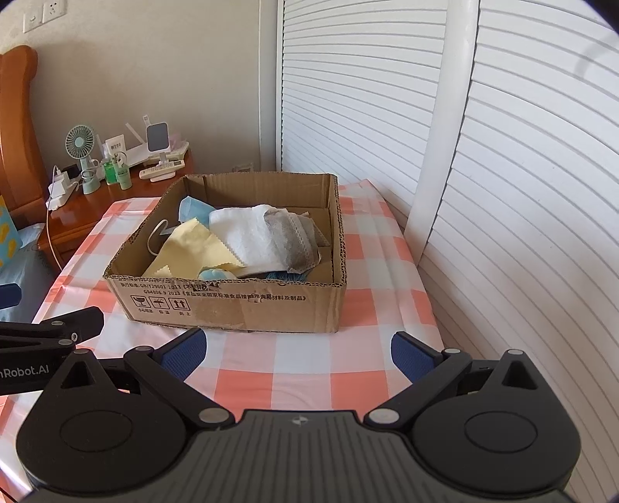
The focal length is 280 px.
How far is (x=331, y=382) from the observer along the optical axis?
262 mm

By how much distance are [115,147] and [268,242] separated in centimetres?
60.2

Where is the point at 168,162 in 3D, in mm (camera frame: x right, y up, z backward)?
(-382, 304, -747)

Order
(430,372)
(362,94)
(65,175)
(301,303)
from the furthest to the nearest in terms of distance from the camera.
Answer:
1. (65,175)
2. (362,94)
3. (301,303)
4. (430,372)

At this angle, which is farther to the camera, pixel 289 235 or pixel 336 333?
pixel 289 235

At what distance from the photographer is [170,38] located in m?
0.66

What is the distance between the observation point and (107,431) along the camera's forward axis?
0.04 meters

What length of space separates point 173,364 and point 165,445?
0.06m

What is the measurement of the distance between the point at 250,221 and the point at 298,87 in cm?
63.9

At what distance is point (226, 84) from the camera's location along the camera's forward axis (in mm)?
852

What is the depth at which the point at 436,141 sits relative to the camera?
33.4 cm

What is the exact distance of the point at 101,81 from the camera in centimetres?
63.9

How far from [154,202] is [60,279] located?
24.3 centimetres

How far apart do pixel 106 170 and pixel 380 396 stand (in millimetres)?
885

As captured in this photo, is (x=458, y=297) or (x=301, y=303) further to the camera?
(x=458, y=297)

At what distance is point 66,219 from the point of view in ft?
1.95

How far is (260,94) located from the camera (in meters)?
0.92

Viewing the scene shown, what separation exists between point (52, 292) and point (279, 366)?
387mm

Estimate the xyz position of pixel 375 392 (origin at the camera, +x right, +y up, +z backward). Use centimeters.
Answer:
(7.4, -12.2, -25.4)

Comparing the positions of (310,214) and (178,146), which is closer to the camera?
(310,214)

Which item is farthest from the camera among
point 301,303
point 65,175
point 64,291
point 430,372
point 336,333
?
point 65,175

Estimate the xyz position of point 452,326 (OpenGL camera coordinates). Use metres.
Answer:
(0.242, -0.095, -0.402)

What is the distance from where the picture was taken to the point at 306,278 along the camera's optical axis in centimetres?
34.8
